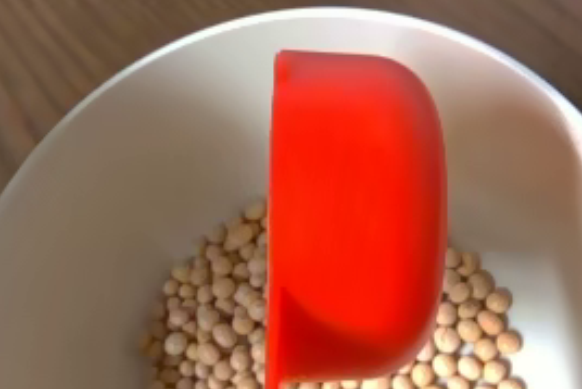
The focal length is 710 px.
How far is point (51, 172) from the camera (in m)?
0.19
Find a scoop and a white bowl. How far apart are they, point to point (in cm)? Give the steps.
Scoop: at (357, 172), depth ≈ 10.2 cm
White bowl: at (140, 172), depth ≈ 20.7 cm
Gap in the image plane ≈ 5.2 cm
Depth gap = 20.7 - 10.2 = 10.5 cm
Distance = √(gap in the image plane² + depth gap²) = √(5.2² + 10.5²) = 11.7 cm
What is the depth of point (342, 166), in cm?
10.2
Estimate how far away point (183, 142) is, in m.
0.21
